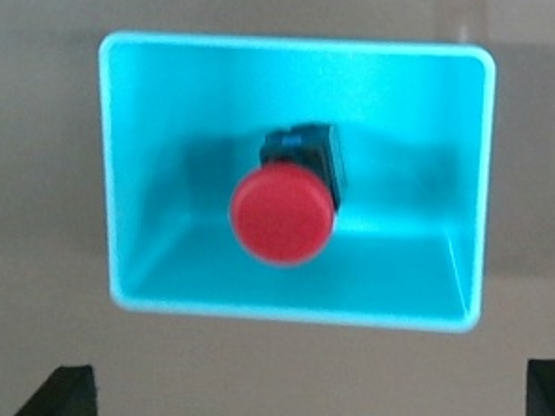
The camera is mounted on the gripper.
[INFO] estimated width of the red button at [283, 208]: 3.9 cm
